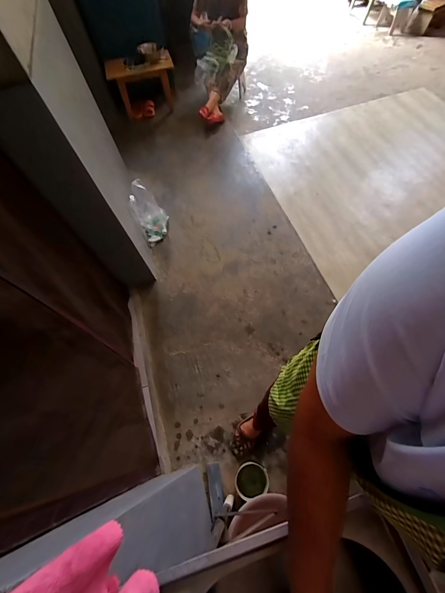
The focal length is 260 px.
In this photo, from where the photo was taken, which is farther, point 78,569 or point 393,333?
point 78,569

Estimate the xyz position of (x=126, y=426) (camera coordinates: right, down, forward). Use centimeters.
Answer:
(-37.5, 50.9, 103.3)

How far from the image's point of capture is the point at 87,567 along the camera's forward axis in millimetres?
210

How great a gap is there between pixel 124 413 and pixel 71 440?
421mm

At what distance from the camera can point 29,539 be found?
0.46 meters

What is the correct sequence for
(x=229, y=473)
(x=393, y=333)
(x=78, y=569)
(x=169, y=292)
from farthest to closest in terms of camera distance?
(x=169, y=292)
(x=229, y=473)
(x=78, y=569)
(x=393, y=333)

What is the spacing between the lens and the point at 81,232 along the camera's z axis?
3.570 feet

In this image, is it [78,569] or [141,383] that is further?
[141,383]

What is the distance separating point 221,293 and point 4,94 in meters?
1.13

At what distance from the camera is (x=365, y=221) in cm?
181.5

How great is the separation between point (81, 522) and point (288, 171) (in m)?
2.29

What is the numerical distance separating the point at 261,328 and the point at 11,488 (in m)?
1.13

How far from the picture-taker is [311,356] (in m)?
0.50

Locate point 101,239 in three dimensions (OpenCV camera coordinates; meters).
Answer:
(-0.533, -0.253, 1.163)

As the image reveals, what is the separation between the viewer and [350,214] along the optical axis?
1.86 metres

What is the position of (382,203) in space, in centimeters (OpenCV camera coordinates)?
(115.0, -67.1, 189.9)

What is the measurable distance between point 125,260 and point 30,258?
601 millimetres

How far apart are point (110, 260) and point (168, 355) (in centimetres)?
55.1

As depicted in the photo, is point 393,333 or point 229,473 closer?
point 393,333

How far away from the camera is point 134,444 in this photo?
3.350 feet

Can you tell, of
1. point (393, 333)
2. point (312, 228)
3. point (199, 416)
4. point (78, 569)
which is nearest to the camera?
point (393, 333)

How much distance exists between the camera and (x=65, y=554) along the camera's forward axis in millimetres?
208

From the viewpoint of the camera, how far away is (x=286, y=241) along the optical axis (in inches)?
66.92
